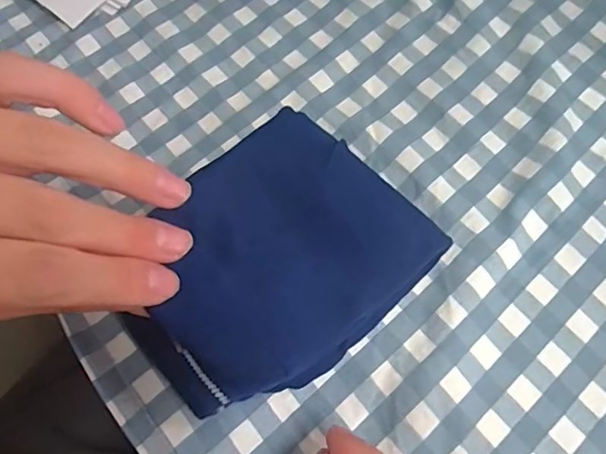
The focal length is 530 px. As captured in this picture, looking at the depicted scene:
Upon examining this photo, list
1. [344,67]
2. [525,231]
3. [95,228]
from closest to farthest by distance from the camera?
[95,228] < [525,231] < [344,67]

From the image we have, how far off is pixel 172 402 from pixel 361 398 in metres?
0.073

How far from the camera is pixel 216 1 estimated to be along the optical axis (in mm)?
286

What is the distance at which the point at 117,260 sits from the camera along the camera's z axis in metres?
0.168

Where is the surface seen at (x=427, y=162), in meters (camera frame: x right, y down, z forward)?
(0.057, -0.029, 0.242)

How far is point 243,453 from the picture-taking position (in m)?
0.199

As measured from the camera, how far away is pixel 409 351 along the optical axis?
211 mm

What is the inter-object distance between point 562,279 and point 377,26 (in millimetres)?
154

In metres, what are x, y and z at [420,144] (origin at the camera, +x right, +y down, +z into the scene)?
(0.054, -0.038, 0.246)

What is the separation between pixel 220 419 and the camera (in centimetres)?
20.1

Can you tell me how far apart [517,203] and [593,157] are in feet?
0.151

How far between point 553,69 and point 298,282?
16.9 centimetres

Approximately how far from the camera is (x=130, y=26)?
0.281 meters

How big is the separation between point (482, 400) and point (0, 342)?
54.2 cm

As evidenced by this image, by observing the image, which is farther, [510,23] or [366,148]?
[510,23]

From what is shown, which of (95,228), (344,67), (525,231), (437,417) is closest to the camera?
(95,228)

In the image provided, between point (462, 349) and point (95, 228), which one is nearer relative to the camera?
point (95, 228)

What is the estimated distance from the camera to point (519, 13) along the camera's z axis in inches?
10.80

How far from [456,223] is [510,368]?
2.47 inches

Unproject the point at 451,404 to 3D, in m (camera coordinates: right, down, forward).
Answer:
(0.056, 0.067, 0.202)

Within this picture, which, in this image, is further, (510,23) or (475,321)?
(510,23)

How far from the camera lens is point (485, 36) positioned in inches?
10.57

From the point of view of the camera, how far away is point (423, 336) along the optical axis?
21.2cm
